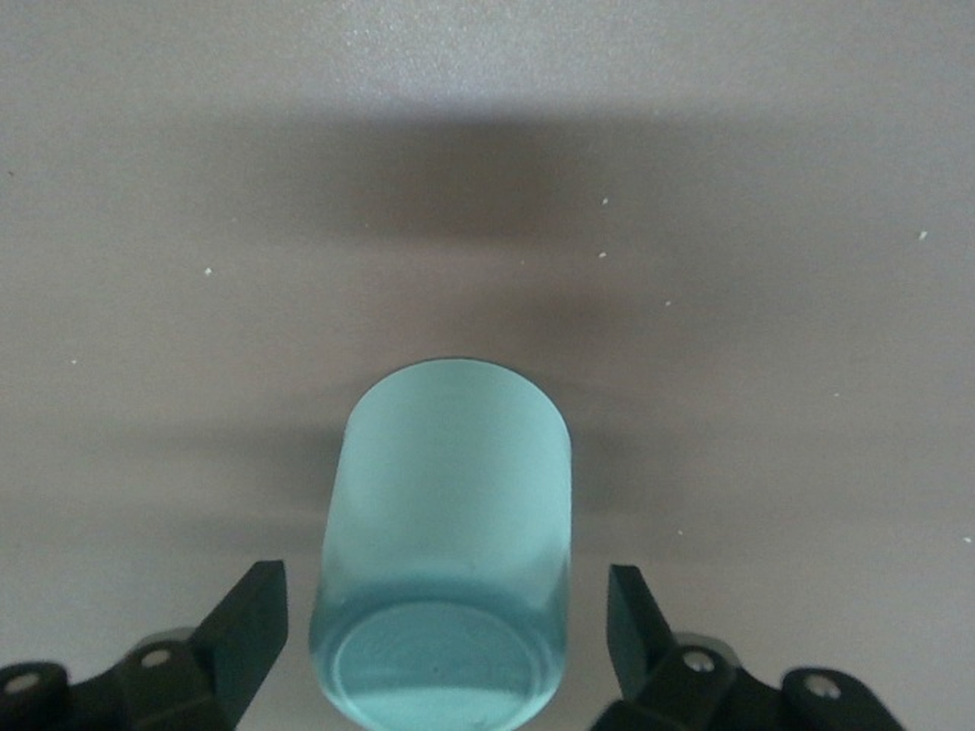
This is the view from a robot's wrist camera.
For the fingers to point straight at the cup at (442, 503), how much horizontal and vertical travel is needed? No need to be exact.
Left by 1 mm, up by 32 mm
camera to the cup at (442, 503) distance pls
No need to be exact.
134 mm
